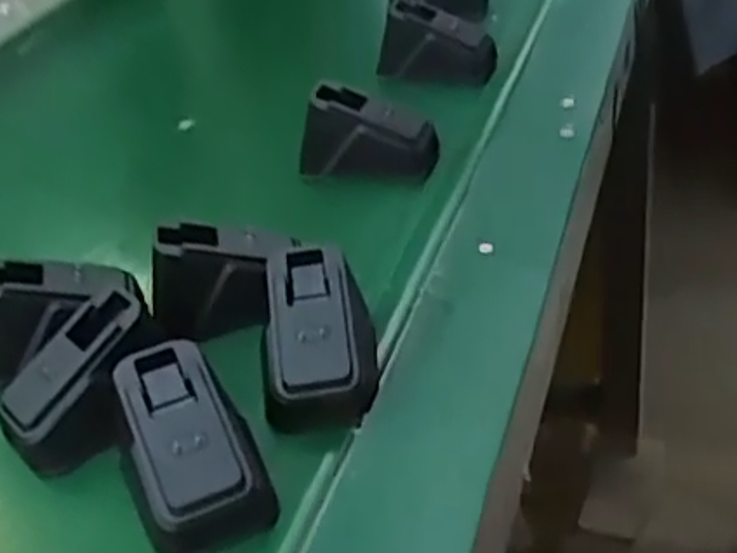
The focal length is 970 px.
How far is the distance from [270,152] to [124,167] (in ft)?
0.794

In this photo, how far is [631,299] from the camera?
1.125 m

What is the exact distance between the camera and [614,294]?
1.113 metres

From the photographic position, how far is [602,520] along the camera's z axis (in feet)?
3.788

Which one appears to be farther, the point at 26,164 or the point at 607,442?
the point at 26,164

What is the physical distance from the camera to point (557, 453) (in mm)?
1148

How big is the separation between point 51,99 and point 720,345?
0.982 m

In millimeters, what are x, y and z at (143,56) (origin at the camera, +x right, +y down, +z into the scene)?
(-272, -266, 1188)

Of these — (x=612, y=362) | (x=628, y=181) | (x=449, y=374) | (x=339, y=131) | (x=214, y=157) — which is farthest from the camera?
(x=214, y=157)

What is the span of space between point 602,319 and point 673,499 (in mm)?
243

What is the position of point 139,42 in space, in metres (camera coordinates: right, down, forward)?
(-0.272, -0.278, 1.170)

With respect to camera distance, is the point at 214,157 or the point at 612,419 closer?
the point at 612,419

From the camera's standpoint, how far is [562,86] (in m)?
0.624

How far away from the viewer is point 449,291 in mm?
408

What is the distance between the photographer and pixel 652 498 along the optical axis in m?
1.157

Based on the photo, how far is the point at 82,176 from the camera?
4.579 ft

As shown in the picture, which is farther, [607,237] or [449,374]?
[607,237]

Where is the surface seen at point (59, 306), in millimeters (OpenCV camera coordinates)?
(-125, 12, 399)

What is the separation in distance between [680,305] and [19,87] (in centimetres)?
94.9

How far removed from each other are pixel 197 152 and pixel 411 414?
38.88 inches

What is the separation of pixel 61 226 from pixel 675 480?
0.943m

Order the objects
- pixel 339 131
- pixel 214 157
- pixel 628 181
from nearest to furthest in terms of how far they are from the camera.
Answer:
pixel 339 131
pixel 628 181
pixel 214 157

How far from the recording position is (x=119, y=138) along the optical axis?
1321 mm
